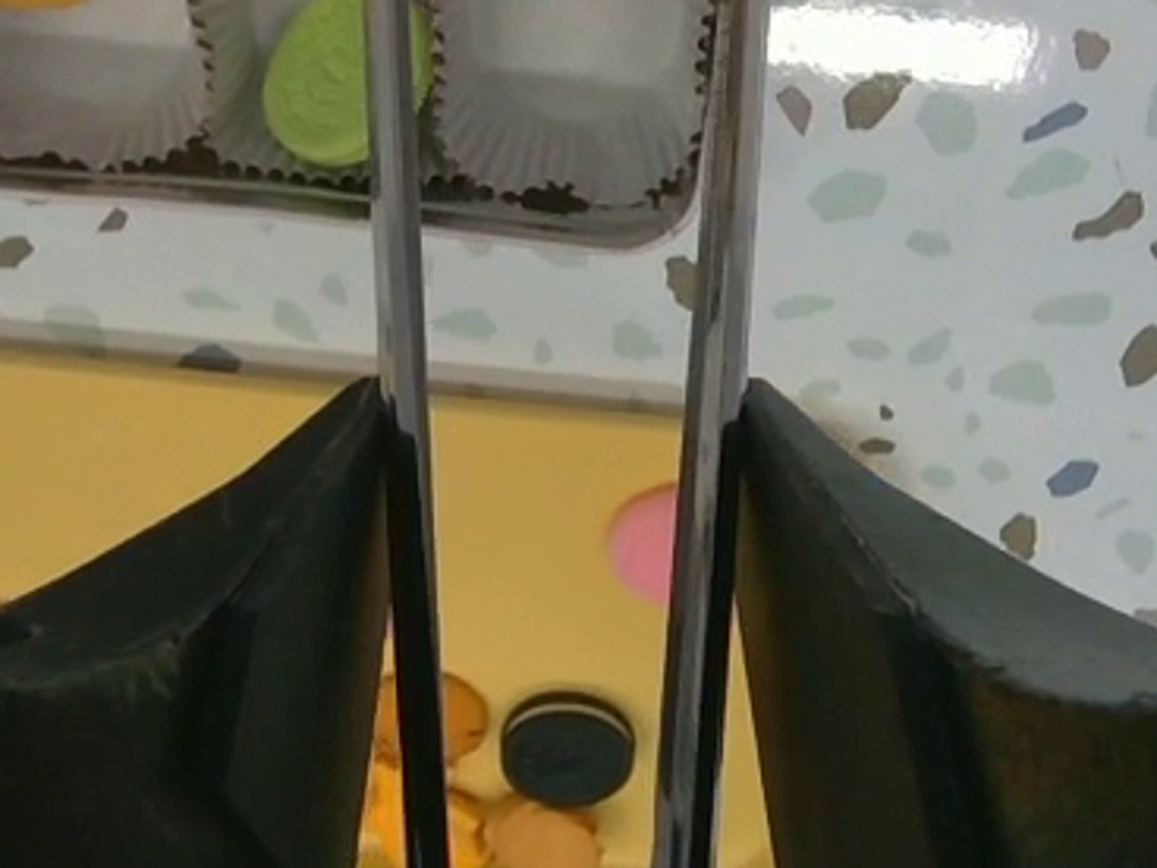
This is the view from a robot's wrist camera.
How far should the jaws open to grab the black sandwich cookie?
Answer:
4.4 cm
